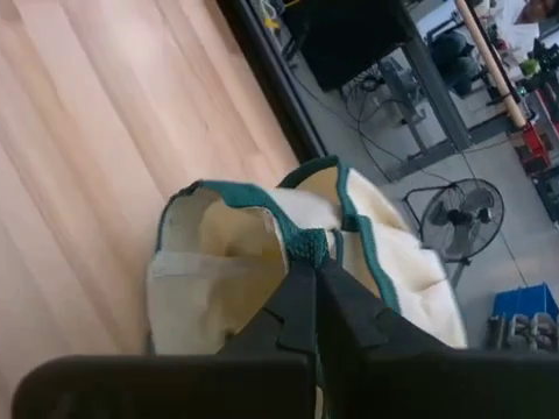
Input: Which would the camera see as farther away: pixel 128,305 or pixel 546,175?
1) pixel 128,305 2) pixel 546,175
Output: 2) pixel 546,175
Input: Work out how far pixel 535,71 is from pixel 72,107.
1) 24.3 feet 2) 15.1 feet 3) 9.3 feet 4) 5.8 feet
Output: 3) 9.3 feet
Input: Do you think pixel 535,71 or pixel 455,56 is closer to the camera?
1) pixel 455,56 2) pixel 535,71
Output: 2) pixel 535,71
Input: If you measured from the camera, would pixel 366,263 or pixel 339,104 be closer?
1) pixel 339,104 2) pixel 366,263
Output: 2) pixel 366,263
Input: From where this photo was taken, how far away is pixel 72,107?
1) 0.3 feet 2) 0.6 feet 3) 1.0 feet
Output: 2) 0.6 feet
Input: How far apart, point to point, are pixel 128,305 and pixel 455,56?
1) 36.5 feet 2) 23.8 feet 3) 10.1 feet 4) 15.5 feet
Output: 3) 10.1 feet
